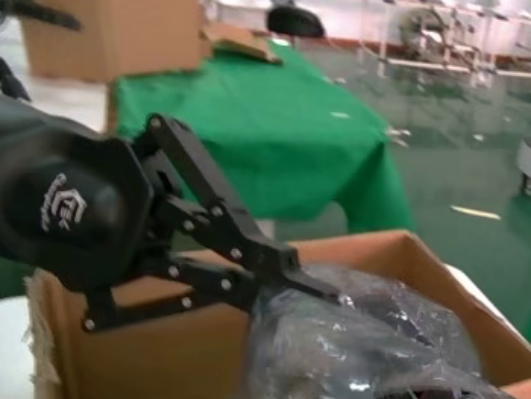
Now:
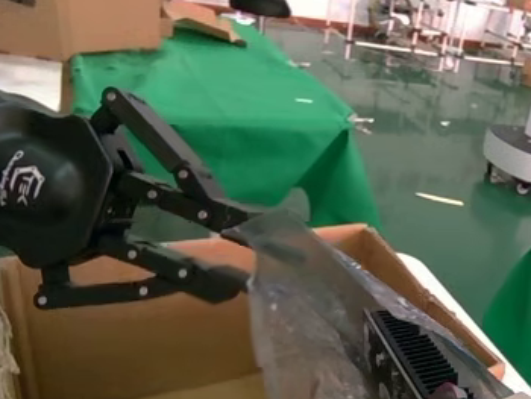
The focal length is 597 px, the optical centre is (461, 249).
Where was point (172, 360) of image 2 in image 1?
[212, 372]
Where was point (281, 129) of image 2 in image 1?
[318, 143]
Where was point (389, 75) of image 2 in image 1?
[422, 91]
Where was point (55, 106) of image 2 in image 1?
[99, 128]
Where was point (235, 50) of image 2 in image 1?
[272, 69]
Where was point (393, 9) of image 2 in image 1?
[425, 27]
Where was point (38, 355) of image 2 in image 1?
[81, 367]
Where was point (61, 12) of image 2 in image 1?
[106, 36]
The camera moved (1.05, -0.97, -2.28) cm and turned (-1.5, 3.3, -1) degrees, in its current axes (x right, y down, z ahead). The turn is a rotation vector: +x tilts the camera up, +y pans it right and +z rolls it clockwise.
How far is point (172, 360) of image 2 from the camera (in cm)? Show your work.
Match in image 1: (212, 372)
Lens distortion: small
Corrected for the turn = (212, 372) rotated by (1.5, -3.3, 1) degrees = (170, 354)
Shift in y = 354 - 360 = -6 px, too small to triangulate
Depth by eye ≈ 55.3 cm
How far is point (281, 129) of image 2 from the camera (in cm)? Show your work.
Match in image 1: (318, 143)
Lens distortion: small
Corrected for the turn = (318, 143) rotated by (1.5, -3.3, 1) degrees = (282, 122)
Shift in y = 122 - 129 = -7 px, too small to triangulate
Depth by eye ≈ 132.9 cm
